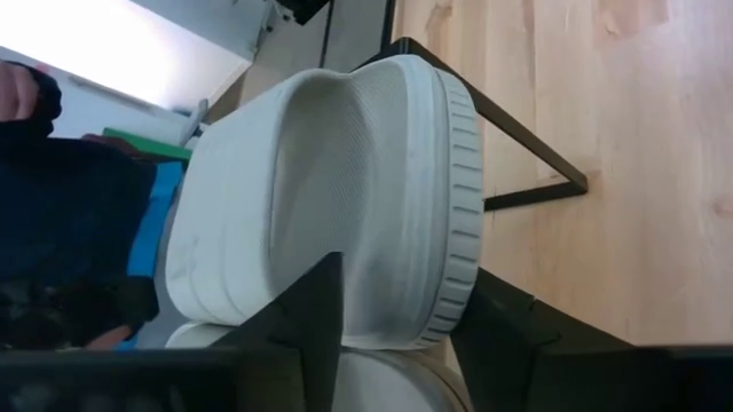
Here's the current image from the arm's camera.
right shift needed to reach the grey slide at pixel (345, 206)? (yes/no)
No
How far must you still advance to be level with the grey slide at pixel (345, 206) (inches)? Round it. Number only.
1
